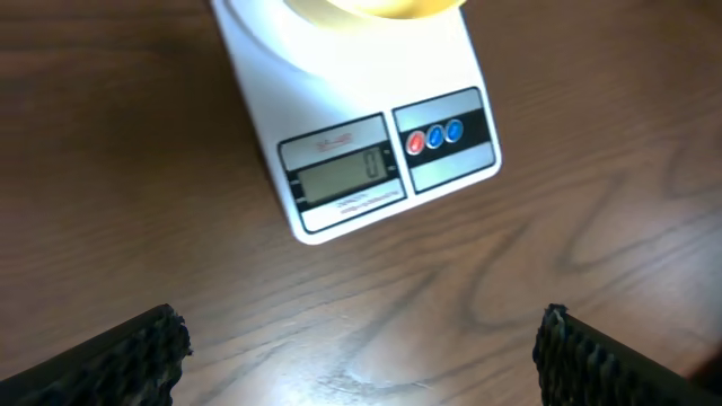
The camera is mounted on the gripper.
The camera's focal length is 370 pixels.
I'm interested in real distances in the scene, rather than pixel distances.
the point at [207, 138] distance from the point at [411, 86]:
126 millimeters
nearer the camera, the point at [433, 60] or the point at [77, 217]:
the point at [77, 217]
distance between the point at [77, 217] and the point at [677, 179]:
461 millimeters
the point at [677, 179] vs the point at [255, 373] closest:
the point at [255, 373]
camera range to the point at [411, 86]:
228 millimeters
